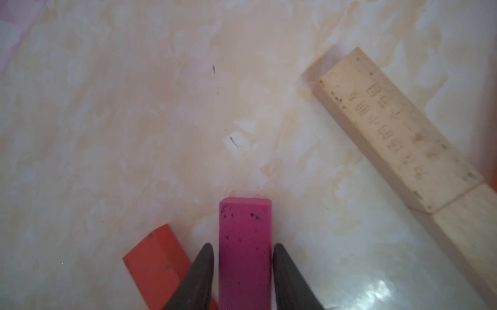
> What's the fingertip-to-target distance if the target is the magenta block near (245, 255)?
0.7 cm.
